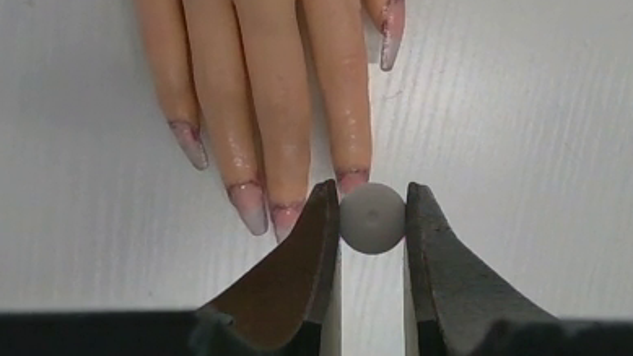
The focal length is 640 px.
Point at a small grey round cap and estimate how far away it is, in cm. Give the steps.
Location: (375, 208)
Endpoints: (372, 182), (372, 254)
Apparent size = 254 − 182 = 72 px
Real size ≈ 1.5 cm
Depth = focal length × real size ÷ apparent size = 640 × 1.5 ÷ 72 = 13.3 cm
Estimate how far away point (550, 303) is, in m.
0.261
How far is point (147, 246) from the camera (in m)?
0.214
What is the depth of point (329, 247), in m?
0.104
